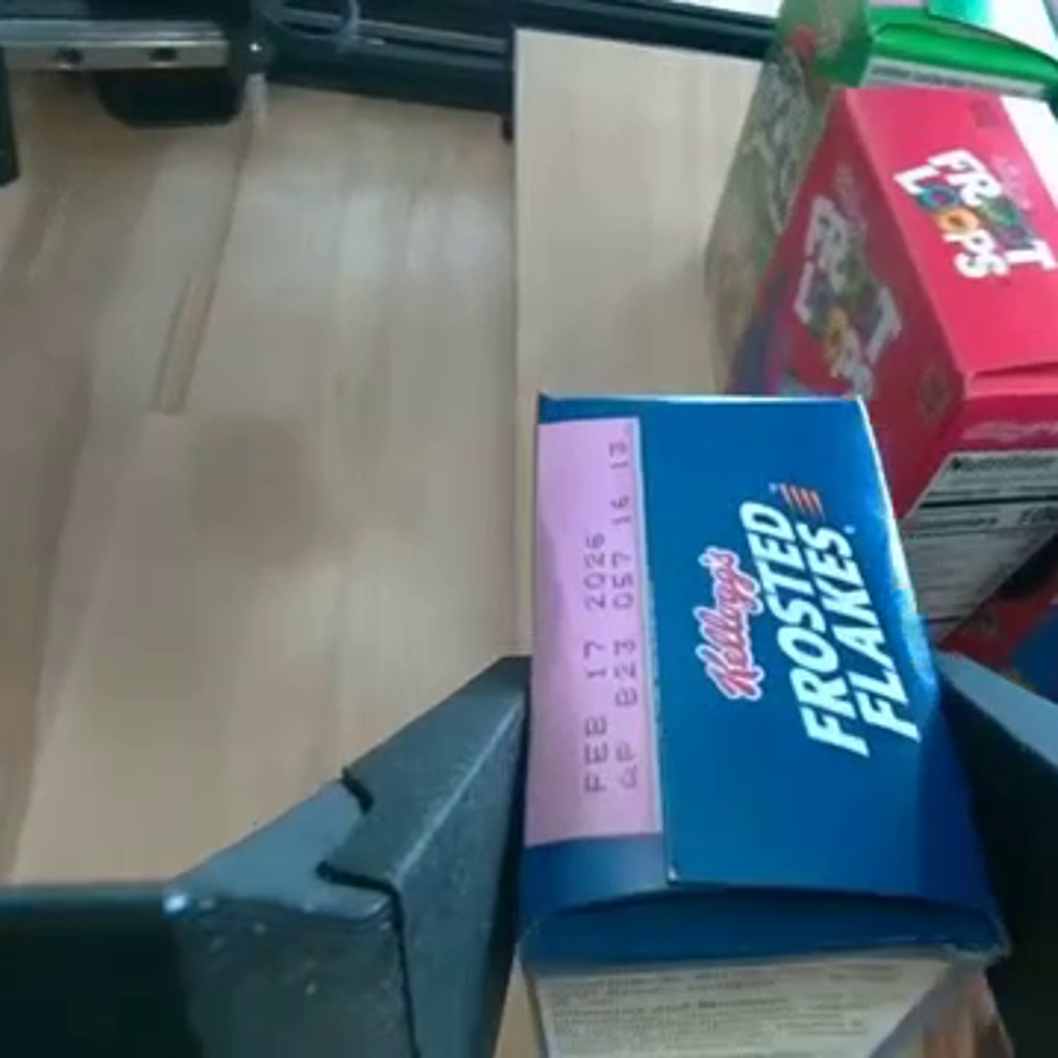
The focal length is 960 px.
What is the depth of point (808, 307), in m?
0.188
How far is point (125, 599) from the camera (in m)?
0.263
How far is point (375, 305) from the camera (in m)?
0.336
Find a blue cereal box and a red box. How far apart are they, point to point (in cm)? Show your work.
Blue cereal box: at (761, 923), depth ≈ 8.0 cm
Red box: at (959, 305), depth ≈ 14.3 cm
Gap across the image ≈ 7.6 cm
Depth gap = 14.3 − 8.0 = 6.3 cm
Straight-line distance = √(gap across the image² + depth gap²) = √(7.6² + 6.3²) = 9.9 cm
